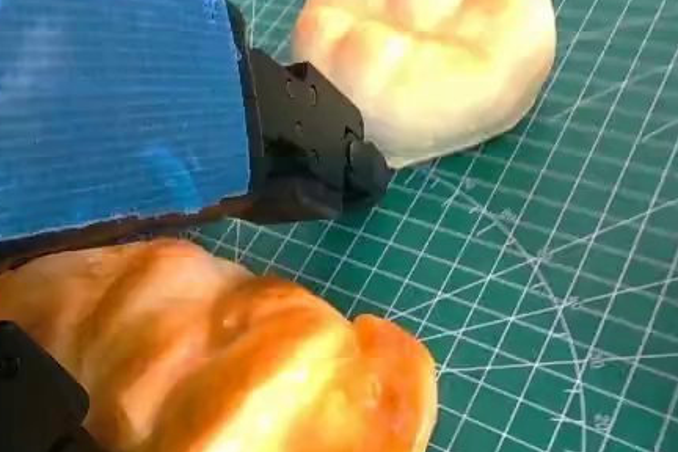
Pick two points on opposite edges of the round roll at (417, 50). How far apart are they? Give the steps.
True span ≈ 7.1 cm
Edge pixels: (292, 50), (554, 50)
Span in the image = 554 - 292 = 262 px
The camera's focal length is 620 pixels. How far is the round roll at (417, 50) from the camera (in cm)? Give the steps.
Depth = focal length × true span / span in the image = 620 × 7.1 / 262 = 16.8 cm
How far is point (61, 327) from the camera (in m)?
0.135
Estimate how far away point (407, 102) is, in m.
0.162
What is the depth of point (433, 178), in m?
0.183
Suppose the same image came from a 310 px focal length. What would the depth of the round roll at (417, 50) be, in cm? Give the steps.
Depth = focal length × true span / span in the image = 310 × 7.1 / 262 = 8.4 cm
